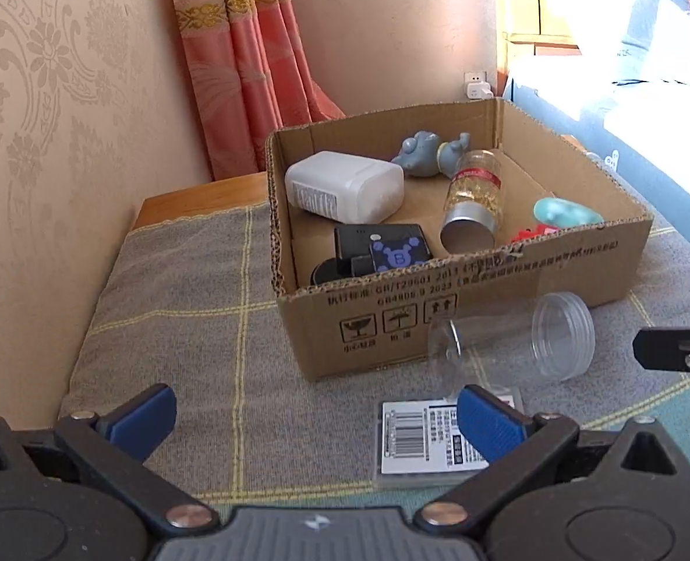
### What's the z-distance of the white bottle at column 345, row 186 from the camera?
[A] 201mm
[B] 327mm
B

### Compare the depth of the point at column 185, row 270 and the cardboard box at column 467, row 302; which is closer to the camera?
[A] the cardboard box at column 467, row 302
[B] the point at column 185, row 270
A

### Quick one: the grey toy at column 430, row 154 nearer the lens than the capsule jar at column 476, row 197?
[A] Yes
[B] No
B

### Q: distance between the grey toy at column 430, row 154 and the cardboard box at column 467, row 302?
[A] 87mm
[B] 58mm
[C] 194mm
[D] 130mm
C

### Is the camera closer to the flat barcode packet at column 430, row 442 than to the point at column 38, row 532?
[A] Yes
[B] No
B

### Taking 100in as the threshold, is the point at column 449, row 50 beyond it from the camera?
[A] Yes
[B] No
B

